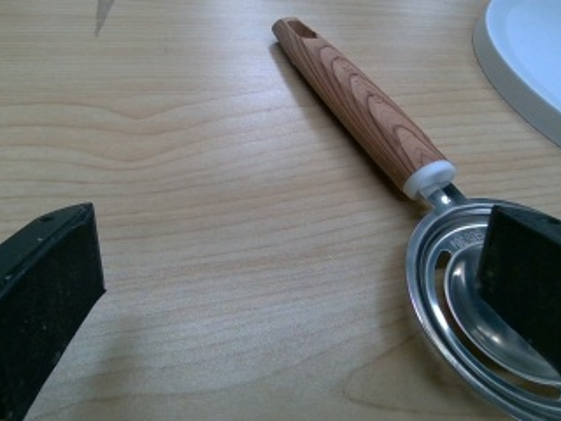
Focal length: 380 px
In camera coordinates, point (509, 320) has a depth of 0.09m.
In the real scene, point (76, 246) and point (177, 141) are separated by 0.09m, point to point.
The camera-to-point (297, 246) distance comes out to 0.13m.
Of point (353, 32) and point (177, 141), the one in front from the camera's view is point (177, 141).
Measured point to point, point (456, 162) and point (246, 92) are 0.10m apart.
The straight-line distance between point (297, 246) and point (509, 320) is 0.06m.
